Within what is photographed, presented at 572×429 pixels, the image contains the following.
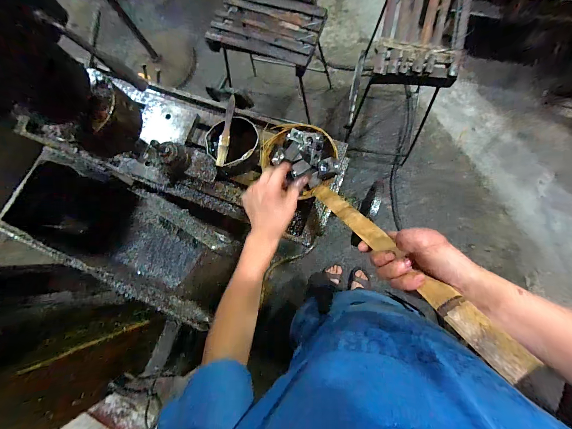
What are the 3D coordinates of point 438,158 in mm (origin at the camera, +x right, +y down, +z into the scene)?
(814, -298, 1392)

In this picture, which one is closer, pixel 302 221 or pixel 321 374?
pixel 321 374

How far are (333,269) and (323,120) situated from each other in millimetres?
873

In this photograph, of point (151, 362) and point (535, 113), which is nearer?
point (151, 362)

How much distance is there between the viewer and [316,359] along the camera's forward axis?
0.320 metres

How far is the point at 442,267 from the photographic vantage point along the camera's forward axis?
26.4 cm

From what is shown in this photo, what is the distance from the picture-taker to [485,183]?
1.348 metres

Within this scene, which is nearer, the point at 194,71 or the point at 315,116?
the point at 315,116

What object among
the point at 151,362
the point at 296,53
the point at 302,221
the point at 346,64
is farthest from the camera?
the point at 346,64

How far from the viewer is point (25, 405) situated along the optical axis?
37.7 centimetres

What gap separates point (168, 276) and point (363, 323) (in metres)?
0.555

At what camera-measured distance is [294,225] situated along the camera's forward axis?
573 millimetres

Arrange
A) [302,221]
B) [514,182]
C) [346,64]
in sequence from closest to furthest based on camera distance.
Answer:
[302,221] < [514,182] < [346,64]

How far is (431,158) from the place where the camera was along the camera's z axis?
4.577 ft

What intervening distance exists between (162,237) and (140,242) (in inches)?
2.58

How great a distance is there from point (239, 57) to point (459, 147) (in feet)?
4.304

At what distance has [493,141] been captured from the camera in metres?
1.403

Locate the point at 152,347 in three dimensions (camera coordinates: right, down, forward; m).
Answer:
(-0.333, 0.332, 0.648)

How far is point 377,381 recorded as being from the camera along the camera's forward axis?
25.1cm

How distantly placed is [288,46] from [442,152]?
0.973 m

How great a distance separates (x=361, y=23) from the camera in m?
1.587

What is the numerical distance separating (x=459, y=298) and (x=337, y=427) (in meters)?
0.160

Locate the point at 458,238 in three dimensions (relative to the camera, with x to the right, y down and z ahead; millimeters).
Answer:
(929, 130, 1402)
